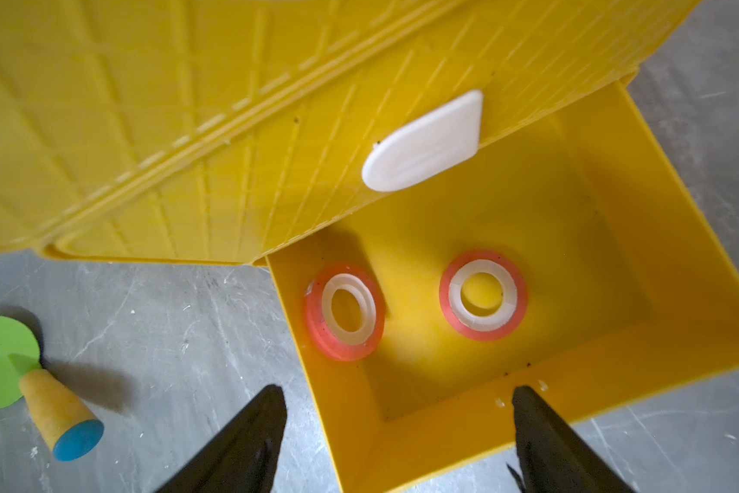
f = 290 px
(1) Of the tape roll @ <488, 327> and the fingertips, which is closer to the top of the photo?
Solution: the tape roll @ <488, 327>
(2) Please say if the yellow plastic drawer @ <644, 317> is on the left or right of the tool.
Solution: right
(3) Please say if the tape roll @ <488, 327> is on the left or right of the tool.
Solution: right
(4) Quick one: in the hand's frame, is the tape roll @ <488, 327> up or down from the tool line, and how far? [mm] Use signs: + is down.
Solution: 39
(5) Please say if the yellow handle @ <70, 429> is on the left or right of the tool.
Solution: left
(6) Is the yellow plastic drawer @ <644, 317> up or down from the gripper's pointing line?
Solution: down
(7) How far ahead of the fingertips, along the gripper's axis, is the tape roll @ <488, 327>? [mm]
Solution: 73
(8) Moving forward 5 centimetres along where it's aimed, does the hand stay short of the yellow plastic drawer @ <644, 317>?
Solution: yep
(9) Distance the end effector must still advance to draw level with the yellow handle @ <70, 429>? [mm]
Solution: 61
